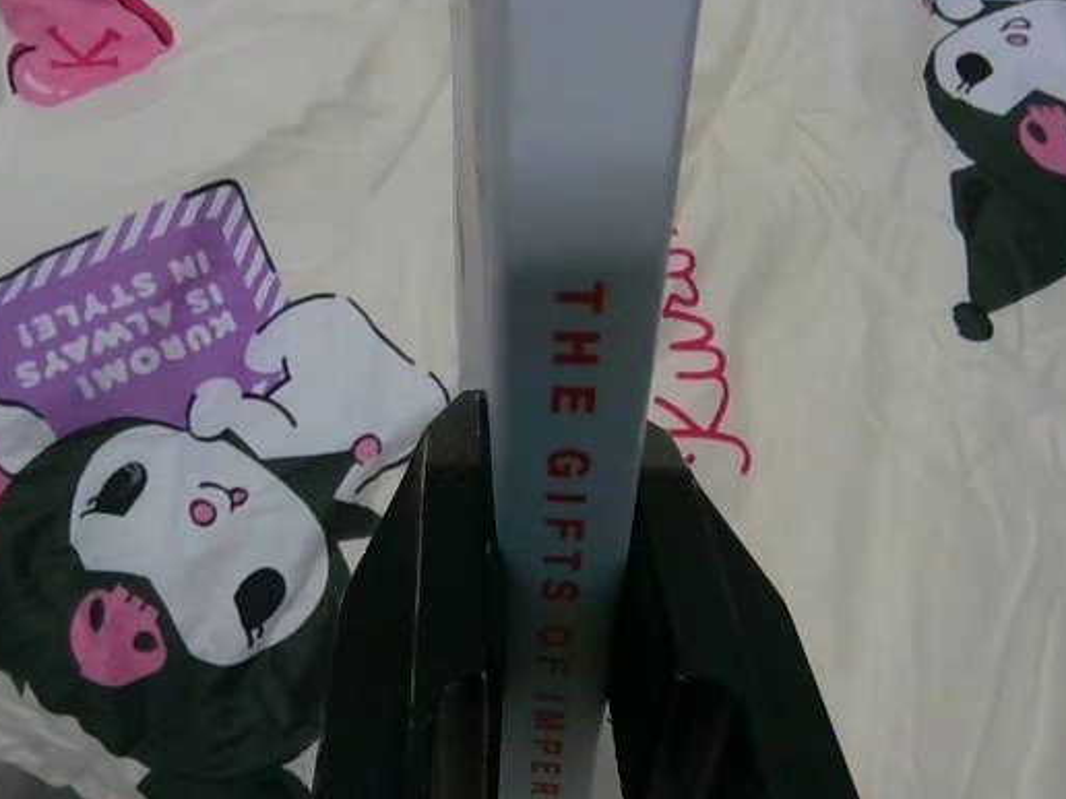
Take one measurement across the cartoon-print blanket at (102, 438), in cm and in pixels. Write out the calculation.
Real size ≈ 19.3 cm
Opposite edges: (18, 686), (187, 194)
Size in the image = sqrt((187 - 18)^2 + (686 - 194)^2) = 520 px
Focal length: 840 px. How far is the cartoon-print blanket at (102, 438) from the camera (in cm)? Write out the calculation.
Depth = focal length * real size / size in the image = 840 * 19.3 / 520 = 31.2 cm
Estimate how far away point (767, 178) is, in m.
0.372
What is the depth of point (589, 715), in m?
0.082
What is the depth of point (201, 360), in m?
0.317
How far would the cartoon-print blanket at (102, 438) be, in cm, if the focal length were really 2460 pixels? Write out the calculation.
Depth = focal length * real size / size in the image = 2460 * 19.3 / 520 = 91.3 cm
